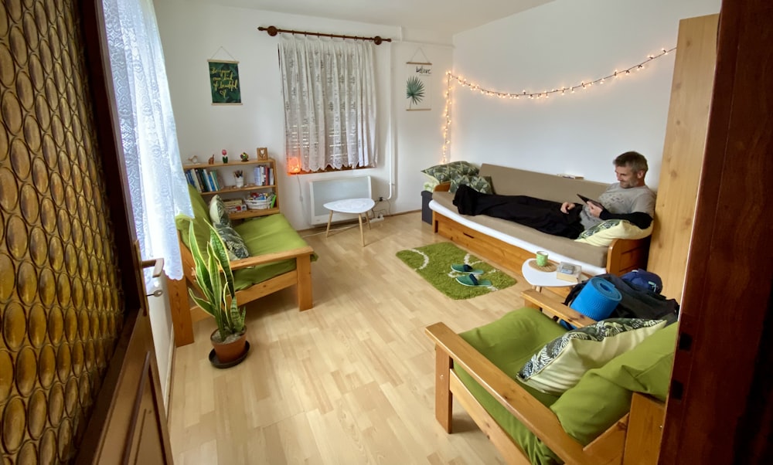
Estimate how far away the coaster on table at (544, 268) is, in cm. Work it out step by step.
Opposite edges: (528, 264), (556, 266)
True size across the view ~ 19.0 cm
Size in pixels = sqrt((556 - 528)**2 + (266 - 264)**2) = 28 px
Focal length ~ 400 px
Distance = focal length * true size / size in pixels = 400 * 19.0 / 28 = 271.4 cm
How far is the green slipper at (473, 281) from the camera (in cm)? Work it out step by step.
Opposite edges: (455, 279), (489, 280)
True size across the view ~ 27.8 cm
Size in pixels = sqrt((489 - 455)**2 + (280 - 279)**2) = 34 px
Distance = focal length * true size / size in pixels = 400 * 27.8 / 34 = 327.1 cm
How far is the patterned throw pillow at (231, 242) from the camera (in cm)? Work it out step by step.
Opposite edges: (221, 224), (239, 259)
True size across the view ~ 27.3 cm
Size in pixels = sqrt((239 - 221)**2 + (259 - 224)**2) = 39 px
Distance = focal length * true size / size in pixels = 400 * 27.3 / 39 = 280.0 cm
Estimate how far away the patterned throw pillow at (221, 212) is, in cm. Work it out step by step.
Opposite edges: (215, 194), (225, 226)
True size across the view ~ 26.3 cm
Size in pixels = sqrt((225 - 215)**2 + (226 - 194)**2) = 34 px
Distance = focal length * true size / size in pixels = 400 * 26.3 / 34 = 309.4 cm
